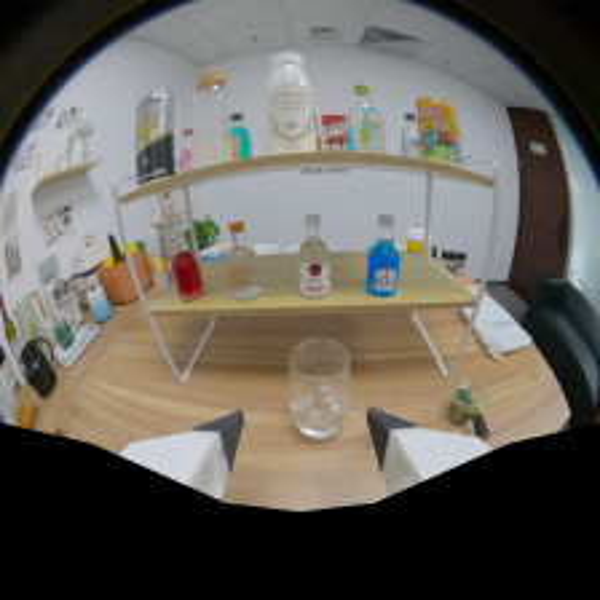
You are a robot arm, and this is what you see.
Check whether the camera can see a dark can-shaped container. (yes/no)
yes
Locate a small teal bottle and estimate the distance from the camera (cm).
x=239, y=135, 27.8 cm
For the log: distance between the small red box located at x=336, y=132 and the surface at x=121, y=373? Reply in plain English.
Just about 210.2 cm.
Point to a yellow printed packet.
x=437, y=129
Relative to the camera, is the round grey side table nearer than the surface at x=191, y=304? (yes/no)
I can't see the round grey side table here.
